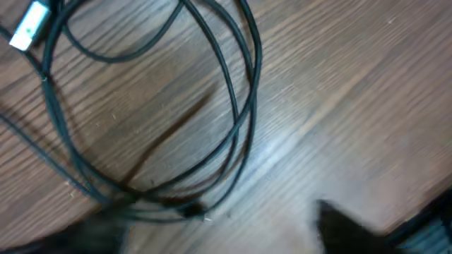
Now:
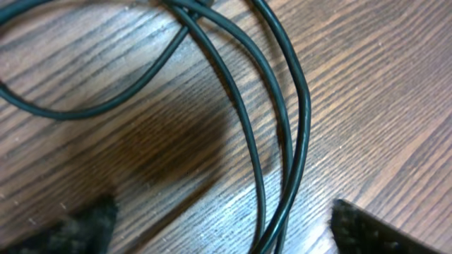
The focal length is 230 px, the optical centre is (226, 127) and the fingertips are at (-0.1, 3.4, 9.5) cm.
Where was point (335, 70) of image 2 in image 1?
[288, 28]
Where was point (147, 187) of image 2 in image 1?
[162, 106]
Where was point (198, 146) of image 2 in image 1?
[194, 80]
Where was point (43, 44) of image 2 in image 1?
[97, 15]
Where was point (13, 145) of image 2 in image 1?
[84, 79]
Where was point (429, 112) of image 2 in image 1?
[364, 59]
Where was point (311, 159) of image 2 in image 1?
[271, 92]
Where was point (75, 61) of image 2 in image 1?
[116, 26]
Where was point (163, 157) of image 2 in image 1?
[172, 87]
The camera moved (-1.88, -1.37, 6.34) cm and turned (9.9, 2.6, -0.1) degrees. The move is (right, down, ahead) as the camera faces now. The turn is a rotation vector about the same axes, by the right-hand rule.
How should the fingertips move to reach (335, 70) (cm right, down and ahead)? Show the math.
In image 1: (288, 28)
Lens distortion: small
Without the rotation = (288, 28) rotated by (-9.9, -2.6, 0.1) degrees = (274, 73)
Shift in x = 274 - 335 = -61 px
Pixels from centre = 274 - 226 = 48 px
Depth = (focal length * move right - pixels from centre * move ahead) / shift = (230 * (-1.88) - 48 * 6.34) / (-61) = (-432.4 - 304.32) / (-61) = -736.72 / (-61) = 12.1 cm
Right of the camera = (x - centre x) * depth / focal length = (335 - 226) * 12.1 / 230 = 5.7 cm
Down from the camera = (y - centre y) * depth / focal length = (70 - 127) * 12.1 / 230 = -3.0 cm
Offset = (right, down, depth) - fingertips = (5.7, -3.0, 12.1) - (-0.1, 3.4, 9.5) = (5.8, -6.4, 2.6) cm
Between the fingers? no
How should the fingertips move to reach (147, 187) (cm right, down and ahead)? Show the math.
In image 1: (162, 106)
Lens distortion: small
Without the rotation = (162, 106) rotated by (-9.9, -2.6, 0.1) degrees = (151, 146)
Shift in y = 146 - 187 = -41 px
Pixels from centre = 146 - 127 = 19 px
Depth = (focal length * move down - pixels from centre * move ahead) / shift = (230 * (-1.37) - 19 * 6.34) / (-41) = (-315.1 - 120.46) / (-41) = -435.56 / (-41) = 10.6 cm
Right of the camera = (x - centre x) * depth / focal length = (147 - 226) * 10.6 / 230 = -3.6 cm
Down from the camera = (y - centre y) * depth / focal length = (187 - 127) * 10.6 / 230 = 2.8 cm
Offset = (right, down, depth) - fingertips = (-3.6, 2.8, 10.6) - (-0.1, 3.4, 9.5) = (-3.5, -0.6, 1.1) cm
Between the fingers? maybe
